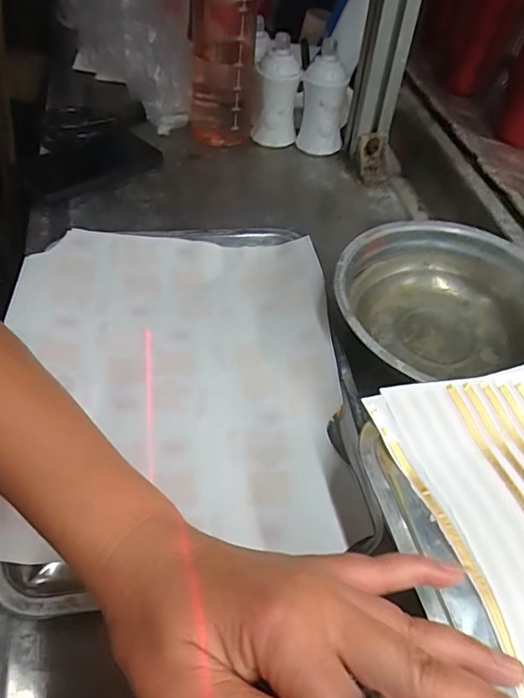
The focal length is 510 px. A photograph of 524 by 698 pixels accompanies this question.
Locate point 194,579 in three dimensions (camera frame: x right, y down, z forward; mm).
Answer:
(-26, 89, 192)

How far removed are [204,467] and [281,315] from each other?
167 millimetres

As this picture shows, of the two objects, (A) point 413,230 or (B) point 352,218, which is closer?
(A) point 413,230

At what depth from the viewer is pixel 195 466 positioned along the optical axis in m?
0.367

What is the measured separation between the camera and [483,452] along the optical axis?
1.084 ft

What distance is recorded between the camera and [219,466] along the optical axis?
36.8cm

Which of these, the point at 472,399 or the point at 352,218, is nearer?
the point at 472,399

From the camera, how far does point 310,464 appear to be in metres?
0.370

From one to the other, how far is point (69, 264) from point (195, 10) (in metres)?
0.342

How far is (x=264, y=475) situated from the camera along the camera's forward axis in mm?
366

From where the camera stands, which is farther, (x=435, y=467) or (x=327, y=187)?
(x=327, y=187)

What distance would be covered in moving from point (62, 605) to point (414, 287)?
401 mm

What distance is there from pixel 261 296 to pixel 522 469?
26.3cm

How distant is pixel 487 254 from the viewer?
48.7 cm

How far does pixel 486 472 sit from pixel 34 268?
0.401 metres

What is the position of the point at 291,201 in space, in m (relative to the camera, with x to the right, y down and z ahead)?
(0.035, -0.175, 0.613)

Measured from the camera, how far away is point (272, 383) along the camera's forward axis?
1.373ft

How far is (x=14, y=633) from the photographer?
0.282 meters

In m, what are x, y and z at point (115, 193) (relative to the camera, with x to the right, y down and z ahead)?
(-0.166, -0.176, 0.583)

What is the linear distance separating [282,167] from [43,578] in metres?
0.526

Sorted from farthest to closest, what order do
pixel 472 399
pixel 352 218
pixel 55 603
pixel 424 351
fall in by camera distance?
pixel 352 218, pixel 424 351, pixel 472 399, pixel 55 603

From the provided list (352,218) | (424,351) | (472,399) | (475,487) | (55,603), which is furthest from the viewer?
(352,218)

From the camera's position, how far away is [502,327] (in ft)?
1.529
